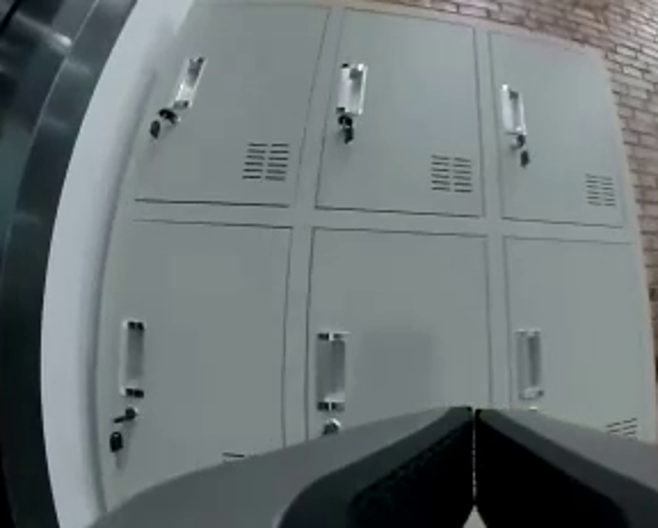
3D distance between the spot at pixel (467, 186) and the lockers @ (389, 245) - 15 centimeters
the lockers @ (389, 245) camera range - 48 centimeters
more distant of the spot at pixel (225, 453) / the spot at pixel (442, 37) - the spot at pixel (442, 37)
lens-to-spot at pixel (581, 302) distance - 43 centimeters
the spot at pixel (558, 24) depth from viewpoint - 102 centimeters
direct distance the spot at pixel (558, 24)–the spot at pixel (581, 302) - 134 centimeters
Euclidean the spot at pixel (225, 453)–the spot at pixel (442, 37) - 76 centimeters
